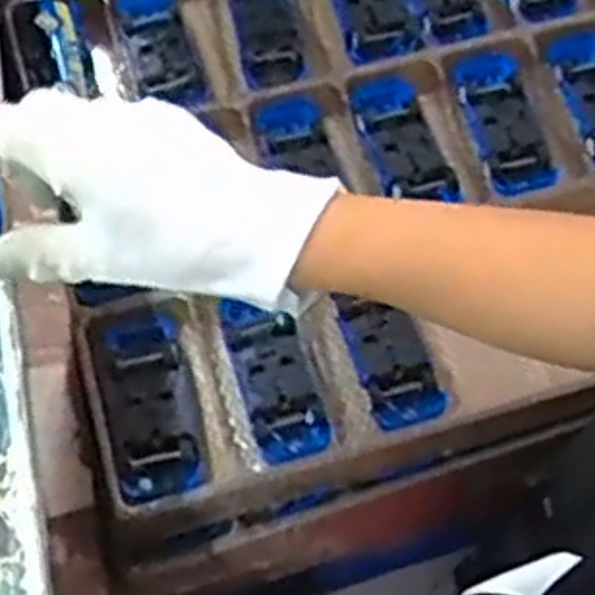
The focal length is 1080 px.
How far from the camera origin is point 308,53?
91.7 centimetres

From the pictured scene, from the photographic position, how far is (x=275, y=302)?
0.482 meters

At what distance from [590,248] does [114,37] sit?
0.551 m

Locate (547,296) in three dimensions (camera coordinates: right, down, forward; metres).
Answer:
(0.114, 0.000, 0.488)

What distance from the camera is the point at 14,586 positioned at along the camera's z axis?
0.465 meters

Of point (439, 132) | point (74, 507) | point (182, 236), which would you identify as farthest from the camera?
point (439, 132)

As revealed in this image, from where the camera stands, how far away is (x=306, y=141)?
0.871 meters

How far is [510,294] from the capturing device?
49.3cm

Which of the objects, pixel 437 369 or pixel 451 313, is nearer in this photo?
pixel 451 313

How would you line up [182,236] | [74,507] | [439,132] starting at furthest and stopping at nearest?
[439,132] → [74,507] → [182,236]

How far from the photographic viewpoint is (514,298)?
0.493 m

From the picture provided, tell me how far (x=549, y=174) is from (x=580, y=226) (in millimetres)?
366

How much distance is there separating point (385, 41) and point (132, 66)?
0.695ft

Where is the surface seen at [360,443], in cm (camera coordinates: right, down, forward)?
(4.3, 10.0, 74.2)

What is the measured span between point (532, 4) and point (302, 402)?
1.400ft

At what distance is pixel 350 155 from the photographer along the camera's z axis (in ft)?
2.834

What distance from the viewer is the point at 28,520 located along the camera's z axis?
0.481 metres

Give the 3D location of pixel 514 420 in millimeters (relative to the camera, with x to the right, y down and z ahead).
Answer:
(152, 86, 755)

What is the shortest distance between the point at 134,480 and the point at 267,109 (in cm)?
32.1

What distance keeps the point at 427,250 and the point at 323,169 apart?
36.9cm

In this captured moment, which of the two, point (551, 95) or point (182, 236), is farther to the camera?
point (551, 95)

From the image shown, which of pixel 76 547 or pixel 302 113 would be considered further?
pixel 302 113

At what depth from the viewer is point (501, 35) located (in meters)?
0.891
